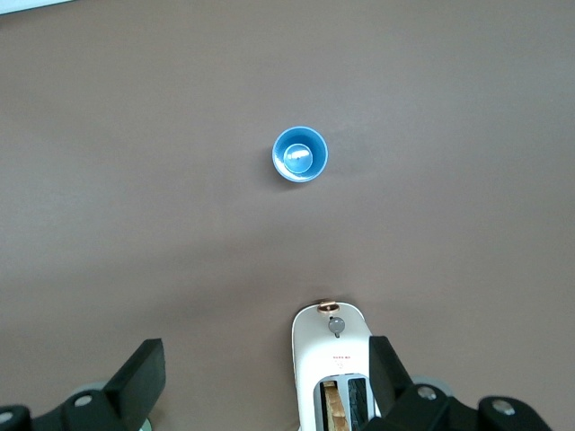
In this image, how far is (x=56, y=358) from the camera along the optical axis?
66.9 cm

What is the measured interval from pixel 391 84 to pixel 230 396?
0.656 m

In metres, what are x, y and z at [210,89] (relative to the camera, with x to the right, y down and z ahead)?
(-0.139, -0.224, 0.608)

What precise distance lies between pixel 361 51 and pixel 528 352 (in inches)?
25.33

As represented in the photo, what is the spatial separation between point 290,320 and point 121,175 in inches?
16.12

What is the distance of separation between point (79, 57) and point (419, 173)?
0.633 metres

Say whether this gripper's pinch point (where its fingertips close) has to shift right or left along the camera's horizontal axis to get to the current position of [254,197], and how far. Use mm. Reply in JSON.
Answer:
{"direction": "left", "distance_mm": 53}

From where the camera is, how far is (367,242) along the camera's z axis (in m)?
0.637

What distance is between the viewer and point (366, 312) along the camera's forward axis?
65.3cm

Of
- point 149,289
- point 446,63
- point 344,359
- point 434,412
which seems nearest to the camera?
point 434,412

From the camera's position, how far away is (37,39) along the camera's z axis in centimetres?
59.9

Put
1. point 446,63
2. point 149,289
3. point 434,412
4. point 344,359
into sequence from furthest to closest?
point 149,289 > point 446,63 > point 344,359 > point 434,412

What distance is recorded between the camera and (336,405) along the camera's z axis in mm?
503

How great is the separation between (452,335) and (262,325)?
1.185ft

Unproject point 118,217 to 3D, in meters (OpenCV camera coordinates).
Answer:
(-0.315, 0.002, 0.636)

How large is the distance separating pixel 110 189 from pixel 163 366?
56.3 cm

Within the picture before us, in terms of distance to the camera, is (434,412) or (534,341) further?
(534,341)

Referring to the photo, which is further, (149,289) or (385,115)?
(149,289)

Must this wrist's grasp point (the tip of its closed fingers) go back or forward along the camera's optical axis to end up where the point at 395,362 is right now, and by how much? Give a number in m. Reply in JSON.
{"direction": "back", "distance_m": 0.038}

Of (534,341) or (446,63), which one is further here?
(534,341)

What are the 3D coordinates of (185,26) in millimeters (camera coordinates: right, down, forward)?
(-180, -329, 596)

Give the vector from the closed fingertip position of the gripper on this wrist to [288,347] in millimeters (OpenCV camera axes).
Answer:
(9, 191, 499)

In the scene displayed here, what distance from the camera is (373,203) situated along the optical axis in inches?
24.77

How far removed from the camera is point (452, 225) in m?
0.633

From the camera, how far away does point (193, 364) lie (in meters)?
0.668

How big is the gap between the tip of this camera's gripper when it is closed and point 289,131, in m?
0.395

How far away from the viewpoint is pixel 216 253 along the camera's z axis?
0.643m
